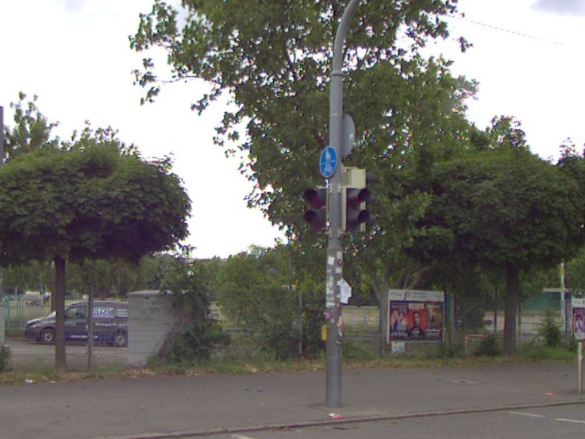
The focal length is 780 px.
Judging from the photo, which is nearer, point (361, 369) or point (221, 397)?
point (221, 397)

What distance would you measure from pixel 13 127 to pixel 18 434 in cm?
2890

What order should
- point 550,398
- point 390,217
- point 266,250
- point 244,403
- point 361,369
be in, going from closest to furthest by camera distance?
point 244,403, point 550,398, point 361,369, point 390,217, point 266,250

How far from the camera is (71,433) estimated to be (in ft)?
25.6

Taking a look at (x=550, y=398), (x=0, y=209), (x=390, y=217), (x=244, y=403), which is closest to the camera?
(x=244, y=403)

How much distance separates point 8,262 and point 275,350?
5.85 metres

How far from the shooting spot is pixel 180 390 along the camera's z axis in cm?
1107

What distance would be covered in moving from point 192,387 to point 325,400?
1.98 m

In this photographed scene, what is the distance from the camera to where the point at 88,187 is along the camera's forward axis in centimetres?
1203

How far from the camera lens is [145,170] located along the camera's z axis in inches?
491

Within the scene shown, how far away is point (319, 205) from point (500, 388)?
4929mm

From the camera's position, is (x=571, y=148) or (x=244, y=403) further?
(x=571, y=148)

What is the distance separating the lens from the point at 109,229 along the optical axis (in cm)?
1301

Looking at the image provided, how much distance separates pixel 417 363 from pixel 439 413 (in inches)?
227

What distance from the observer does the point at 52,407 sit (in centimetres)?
904

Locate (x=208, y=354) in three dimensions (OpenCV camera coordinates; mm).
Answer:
(-1637, 2505, 14955)

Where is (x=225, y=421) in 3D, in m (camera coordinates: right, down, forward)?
(-0.79, 2.29, 9.10)

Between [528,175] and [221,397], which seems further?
[528,175]

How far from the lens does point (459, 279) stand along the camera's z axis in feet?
161

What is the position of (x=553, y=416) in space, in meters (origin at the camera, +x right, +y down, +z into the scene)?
(3.47, 2.57, 11.08)

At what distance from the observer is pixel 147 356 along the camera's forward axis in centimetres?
1362

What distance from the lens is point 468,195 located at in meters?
19.0

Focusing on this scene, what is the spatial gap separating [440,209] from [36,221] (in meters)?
9.84
